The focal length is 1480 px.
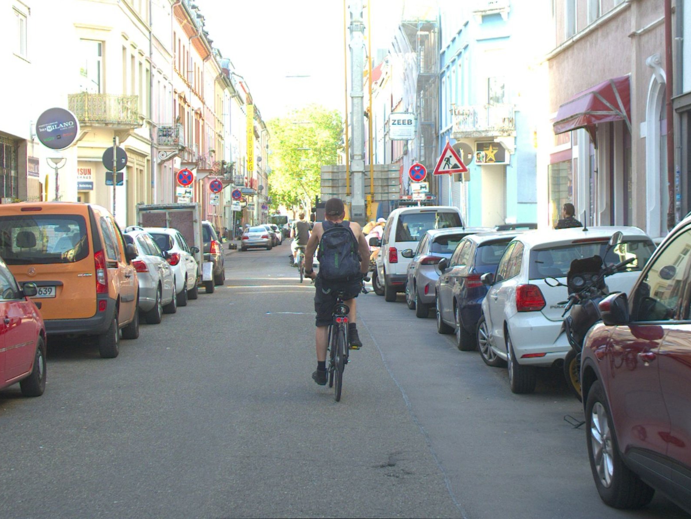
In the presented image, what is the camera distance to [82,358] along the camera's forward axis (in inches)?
680

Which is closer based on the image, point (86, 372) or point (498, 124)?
point (86, 372)

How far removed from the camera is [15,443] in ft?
35.4

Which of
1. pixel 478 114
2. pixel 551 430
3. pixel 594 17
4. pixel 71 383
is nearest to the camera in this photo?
pixel 551 430

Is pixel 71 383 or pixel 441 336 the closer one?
pixel 71 383

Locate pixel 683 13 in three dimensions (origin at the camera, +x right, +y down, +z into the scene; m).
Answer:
(4.99, -3.61, 21.91)

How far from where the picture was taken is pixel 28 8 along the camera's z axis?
3243 cm

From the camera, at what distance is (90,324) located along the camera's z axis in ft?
54.1

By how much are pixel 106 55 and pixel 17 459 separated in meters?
46.3

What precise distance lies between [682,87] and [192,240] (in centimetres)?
1019

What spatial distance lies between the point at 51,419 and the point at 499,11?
129 feet

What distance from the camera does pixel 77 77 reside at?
48.5 meters

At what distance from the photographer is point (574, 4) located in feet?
106

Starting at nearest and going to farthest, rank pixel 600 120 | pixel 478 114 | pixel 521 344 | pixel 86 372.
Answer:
pixel 521 344, pixel 86 372, pixel 600 120, pixel 478 114

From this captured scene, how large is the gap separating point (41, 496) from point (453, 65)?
5406 centimetres

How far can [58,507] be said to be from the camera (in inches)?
322

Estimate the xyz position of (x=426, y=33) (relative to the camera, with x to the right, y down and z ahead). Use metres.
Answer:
(3.53, -9.77, 64.39)

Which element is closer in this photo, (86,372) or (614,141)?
(86,372)

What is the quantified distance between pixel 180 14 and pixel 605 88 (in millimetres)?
40722

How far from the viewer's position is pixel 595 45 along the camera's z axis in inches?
1173

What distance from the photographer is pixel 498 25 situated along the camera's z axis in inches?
1954

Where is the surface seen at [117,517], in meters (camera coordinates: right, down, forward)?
(-1.22, 1.38, 7.96)

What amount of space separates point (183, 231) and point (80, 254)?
448 inches
